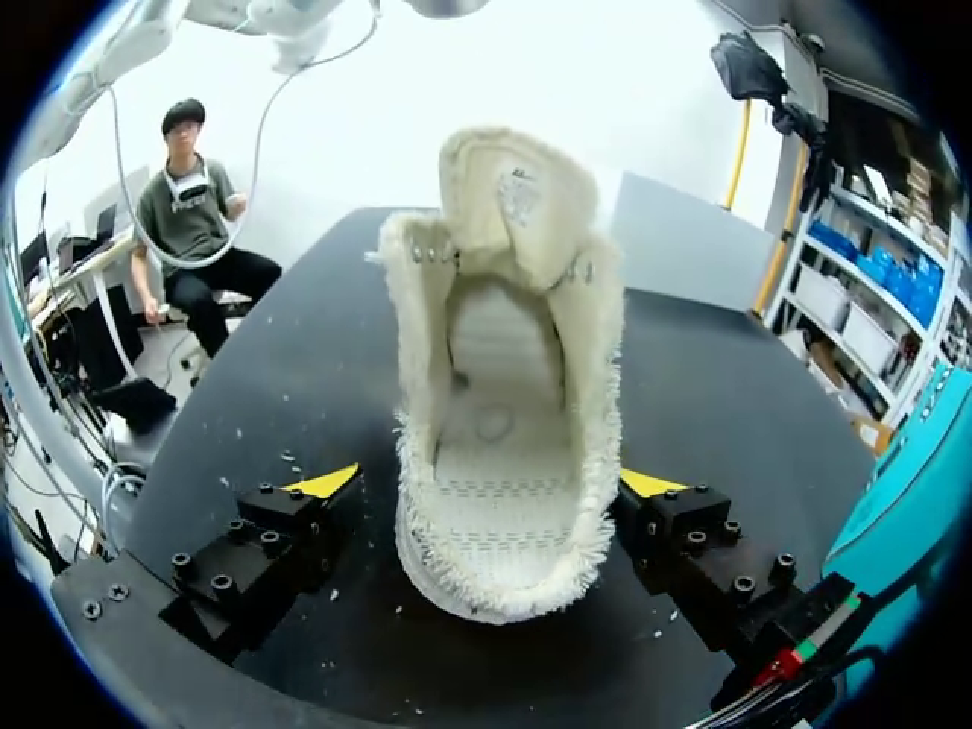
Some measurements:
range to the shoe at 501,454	142 mm
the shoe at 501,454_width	75 mm
